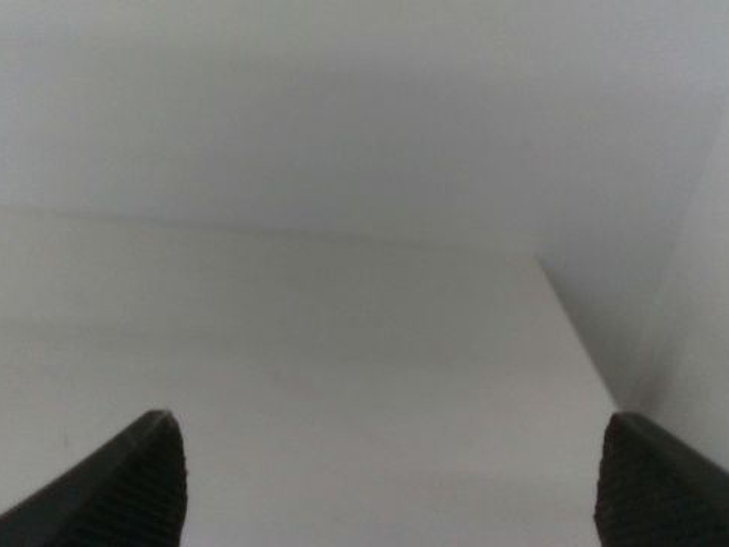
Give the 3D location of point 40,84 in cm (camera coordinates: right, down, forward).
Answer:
(-27.9, -16.3, 59.3)

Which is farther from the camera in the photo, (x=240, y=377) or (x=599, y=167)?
(x=599, y=167)

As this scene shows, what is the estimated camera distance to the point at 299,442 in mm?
395

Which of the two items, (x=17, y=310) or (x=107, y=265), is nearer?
(x=17, y=310)

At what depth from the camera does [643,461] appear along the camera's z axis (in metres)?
0.103

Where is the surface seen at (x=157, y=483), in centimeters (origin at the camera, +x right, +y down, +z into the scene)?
(-3.1, 3.1, 10.3)

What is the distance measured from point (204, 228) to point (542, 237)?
328 mm

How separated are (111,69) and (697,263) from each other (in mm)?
551

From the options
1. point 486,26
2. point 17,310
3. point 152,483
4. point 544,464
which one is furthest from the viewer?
point 486,26

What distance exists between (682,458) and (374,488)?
0.954 feet

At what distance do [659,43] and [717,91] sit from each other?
7.4cm

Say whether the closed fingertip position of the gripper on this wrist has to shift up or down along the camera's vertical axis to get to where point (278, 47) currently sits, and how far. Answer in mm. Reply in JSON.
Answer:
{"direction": "up", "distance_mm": 224}

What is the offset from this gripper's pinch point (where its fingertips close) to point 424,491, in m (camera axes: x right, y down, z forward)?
(0.027, 0.086, 0.254)

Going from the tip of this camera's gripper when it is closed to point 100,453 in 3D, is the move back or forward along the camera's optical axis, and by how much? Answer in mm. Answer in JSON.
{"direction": "back", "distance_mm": 23}

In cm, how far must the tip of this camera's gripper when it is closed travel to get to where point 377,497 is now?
26.3

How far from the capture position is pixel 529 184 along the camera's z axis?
65.7cm

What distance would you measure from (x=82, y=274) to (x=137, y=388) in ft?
0.485

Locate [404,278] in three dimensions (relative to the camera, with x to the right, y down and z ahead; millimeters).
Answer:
(34, 4, 580)

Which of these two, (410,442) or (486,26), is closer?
(410,442)

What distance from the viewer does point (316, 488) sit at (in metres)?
0.367

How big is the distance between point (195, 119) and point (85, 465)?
21.99 inches

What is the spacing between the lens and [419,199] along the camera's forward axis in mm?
659

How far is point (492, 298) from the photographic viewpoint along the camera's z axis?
570 millimetres

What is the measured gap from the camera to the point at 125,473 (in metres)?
0.093

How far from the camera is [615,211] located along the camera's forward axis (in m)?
0.675

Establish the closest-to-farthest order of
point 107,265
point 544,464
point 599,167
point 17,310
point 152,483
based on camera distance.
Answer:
point 152,483
point 544,464
point 17,310
point 107,265
point 599,167

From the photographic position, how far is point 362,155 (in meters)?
0.636
